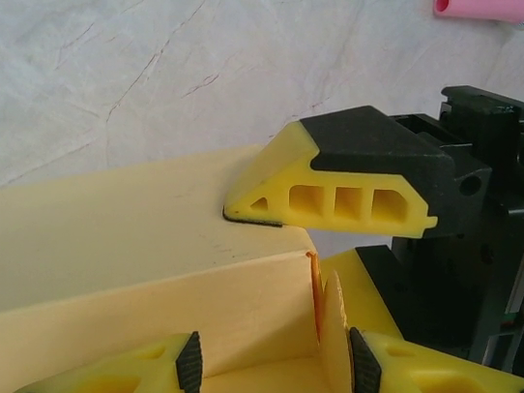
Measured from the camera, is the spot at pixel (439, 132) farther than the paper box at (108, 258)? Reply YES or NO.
YES
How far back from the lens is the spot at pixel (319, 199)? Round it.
Depth: 11 cm.
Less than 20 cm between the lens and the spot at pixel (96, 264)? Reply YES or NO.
YES
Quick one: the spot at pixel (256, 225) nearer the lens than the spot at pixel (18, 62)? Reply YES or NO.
YES
